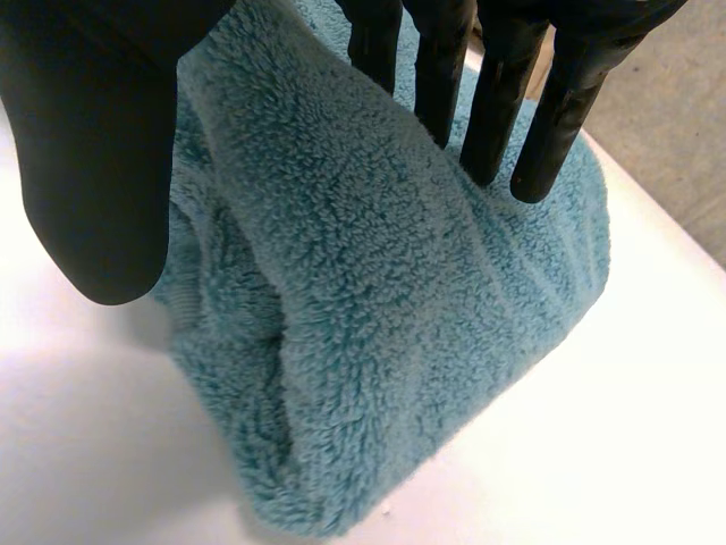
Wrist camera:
Depth reading at pixel (690, 227)?
[A] 0.88 m
[B] 0.58 m
[C] 0.38 m
[D] 0.25 m
[B] 0.58 m
Camera-wise, pixel (678, 34) or pixel (590, 369), which is closer?
[A] pixel (590, 369)
[B] pixel (678, 34)
[A] pixel (590, 369)
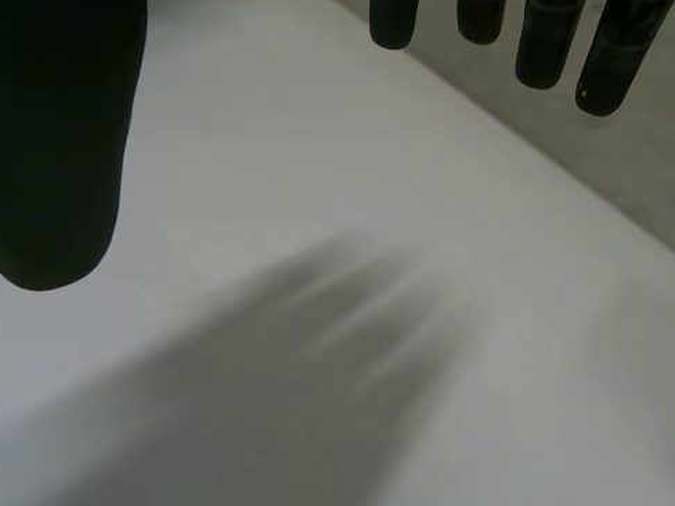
Depth reading at pixel (230, 346)?
[A] 0.39 m
[B] 0.21 m
[C] 0.72 m
[D] 1.32 m
[B] 0.21 m
Camera-wise, pixel (151, 344) or pixel (566, 414), which is closer?
[A] pixel (151, 344)
[B] pixel (566, 414)
[A] pixel (151, 344)
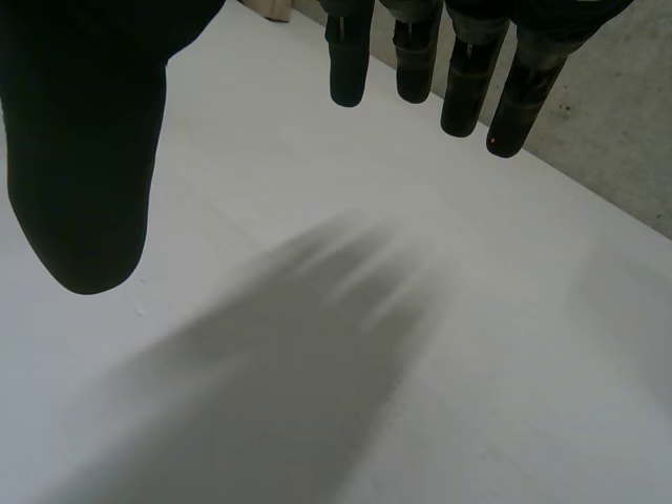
Depth reading at pixel (318, 25)?
[A] 0.74 m
[B] 5.13 m
[C] 2.69 m
[D] 1.41 m
[A] 0.74 m
Camera-wise, pixel (205, 248) or pixel (512, 188), which is closer?
[A] pixel (512, 188)
[B] pixel (205, 248)
[B] pixel (205, 248)
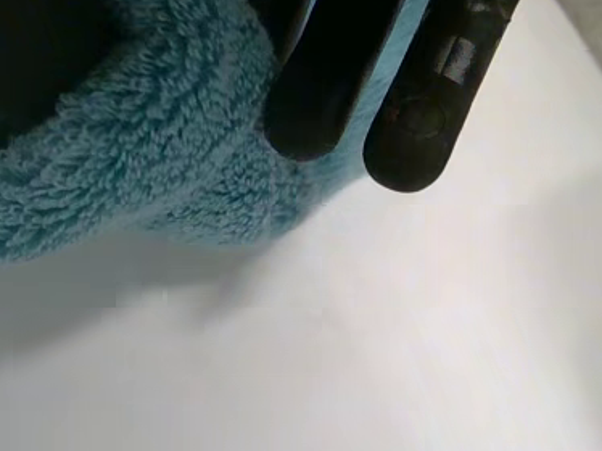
Depth reading at pixel (540, 10)?
[A] 1.11 m
[B] 0.56 m
[C] 0.15 m
[D] 0.29 m
[B] 0.56 m
Camera-wise, pixel (58, 397) or pixel (581, 400), which is closer?
[A] pixel (581, 400)
[B] pixel (58, 397)
[B] pixel (58, 397)
